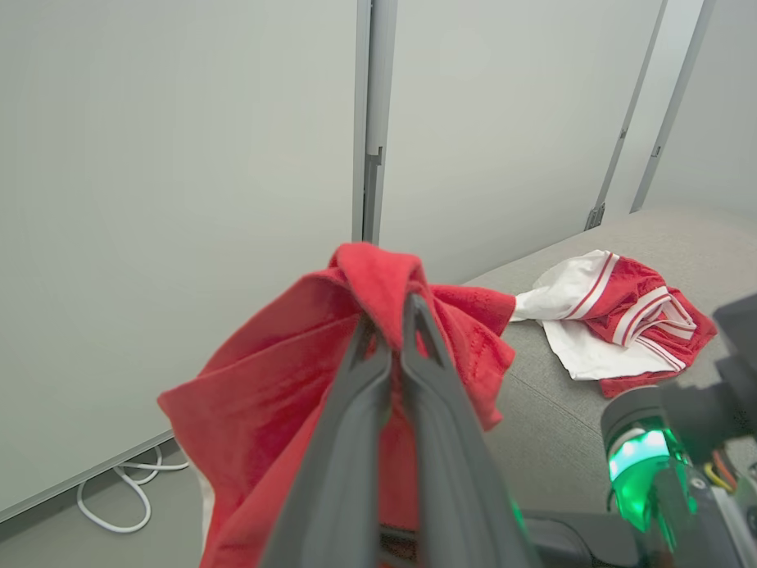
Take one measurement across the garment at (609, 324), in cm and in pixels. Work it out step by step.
True size ≈ 15.8 cm
Opposite edges: (567, 369), (658, 274)
Apparent size = √((658 − 567)² + (369 − 274)²) = 132 px
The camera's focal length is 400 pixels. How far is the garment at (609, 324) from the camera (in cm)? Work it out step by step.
Depth = focal length × true size / apparent size = 400 × 15.8 / 132 = 47.9 cm
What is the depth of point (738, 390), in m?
0.07
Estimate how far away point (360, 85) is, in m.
0.66
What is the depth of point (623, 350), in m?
0.46
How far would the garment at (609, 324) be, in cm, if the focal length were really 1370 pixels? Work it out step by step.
Depth = focal length × true size / apparent size = 1370 × 15.8 / 132 = 164.0 cm
